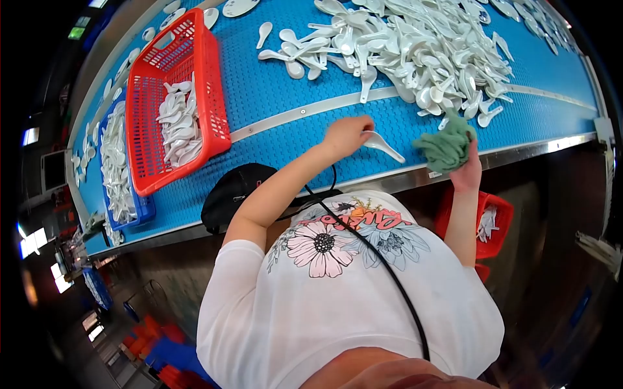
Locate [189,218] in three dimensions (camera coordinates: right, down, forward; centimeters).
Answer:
(-47.5, 5.9, 58.2)

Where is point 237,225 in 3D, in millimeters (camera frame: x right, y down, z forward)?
(-153, 42, 324)

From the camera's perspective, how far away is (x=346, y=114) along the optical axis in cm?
47.5

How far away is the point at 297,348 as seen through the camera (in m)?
0.144

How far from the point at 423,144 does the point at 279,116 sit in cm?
36.3

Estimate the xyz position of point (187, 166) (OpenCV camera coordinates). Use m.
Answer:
(-0.303, -0.078, 0.359)

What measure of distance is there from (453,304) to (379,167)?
383 millimetres

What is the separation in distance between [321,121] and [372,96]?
0.151 m

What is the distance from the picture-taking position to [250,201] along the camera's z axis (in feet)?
1.106

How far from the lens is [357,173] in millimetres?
503

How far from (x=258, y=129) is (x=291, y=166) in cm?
23.2

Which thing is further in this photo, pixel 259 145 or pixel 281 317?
pixel 259 145

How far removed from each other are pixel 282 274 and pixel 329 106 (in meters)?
0.420

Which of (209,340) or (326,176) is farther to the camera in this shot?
(326,176)

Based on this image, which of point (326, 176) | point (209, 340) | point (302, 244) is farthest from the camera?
point (326, 176)

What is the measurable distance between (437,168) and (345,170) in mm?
228

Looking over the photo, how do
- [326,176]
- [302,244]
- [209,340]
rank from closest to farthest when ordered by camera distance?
[209,340], [302,244], [326,176]

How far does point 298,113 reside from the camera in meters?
0.483

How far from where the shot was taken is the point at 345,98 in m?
0.456

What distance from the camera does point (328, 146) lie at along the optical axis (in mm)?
364

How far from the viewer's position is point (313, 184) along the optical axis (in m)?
0.518

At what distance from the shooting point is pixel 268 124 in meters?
0.495
